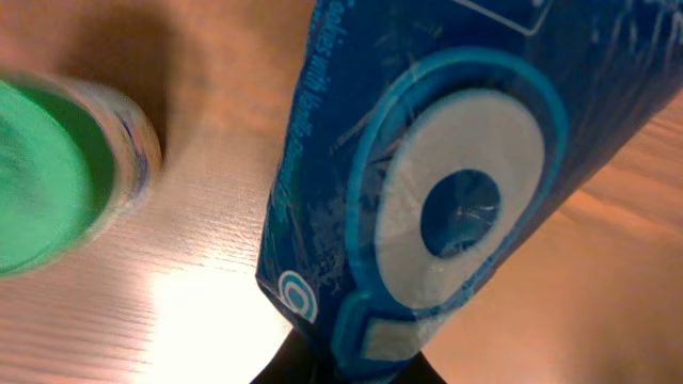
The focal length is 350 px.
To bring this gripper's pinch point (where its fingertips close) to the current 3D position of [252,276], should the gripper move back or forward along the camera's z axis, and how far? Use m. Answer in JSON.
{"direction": "forward", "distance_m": 0.114}

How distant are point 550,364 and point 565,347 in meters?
0.018

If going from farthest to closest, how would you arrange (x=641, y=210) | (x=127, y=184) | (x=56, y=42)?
1. (x=641, y=210)
2. (x=56, y=42)
3. (x=127, y=184)

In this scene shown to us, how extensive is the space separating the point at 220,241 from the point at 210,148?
5.4cm

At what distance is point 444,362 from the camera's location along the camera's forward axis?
251 mm

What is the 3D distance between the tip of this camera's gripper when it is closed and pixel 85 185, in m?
0.089

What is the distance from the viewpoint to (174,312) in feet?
0.672

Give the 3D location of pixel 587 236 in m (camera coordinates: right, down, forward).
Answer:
(0.178, 0.032, 0.251)

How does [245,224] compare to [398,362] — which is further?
[245,224]

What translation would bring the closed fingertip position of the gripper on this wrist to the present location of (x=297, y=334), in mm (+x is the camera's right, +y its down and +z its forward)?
(-9, -5, -24)

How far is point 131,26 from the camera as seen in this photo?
0.556 ft

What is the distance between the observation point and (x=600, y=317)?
27.0cm

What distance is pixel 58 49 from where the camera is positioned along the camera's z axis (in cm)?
16.6

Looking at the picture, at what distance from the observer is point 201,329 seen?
210 millimetres

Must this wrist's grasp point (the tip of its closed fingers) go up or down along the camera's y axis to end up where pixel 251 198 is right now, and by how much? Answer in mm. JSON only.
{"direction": "up", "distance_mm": 30}

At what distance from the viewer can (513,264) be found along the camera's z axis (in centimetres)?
24.4

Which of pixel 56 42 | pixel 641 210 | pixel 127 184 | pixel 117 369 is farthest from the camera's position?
pixel 641 210

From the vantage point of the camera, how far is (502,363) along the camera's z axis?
0.856 feet

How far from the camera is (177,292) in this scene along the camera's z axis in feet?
0.665

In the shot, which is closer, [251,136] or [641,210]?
[251,136]

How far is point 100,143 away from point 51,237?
0.110ft

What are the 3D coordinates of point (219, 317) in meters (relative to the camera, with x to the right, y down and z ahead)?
(-0.076, 0.076, 0.211)

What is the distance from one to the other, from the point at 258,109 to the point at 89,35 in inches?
3.41

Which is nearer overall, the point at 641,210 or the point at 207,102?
the point at 207,102

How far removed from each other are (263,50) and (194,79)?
0.039 metres

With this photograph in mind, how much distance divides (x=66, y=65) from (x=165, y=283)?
124mm

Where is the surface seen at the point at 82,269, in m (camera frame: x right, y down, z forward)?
(-0.145, 0.043, 0.190)
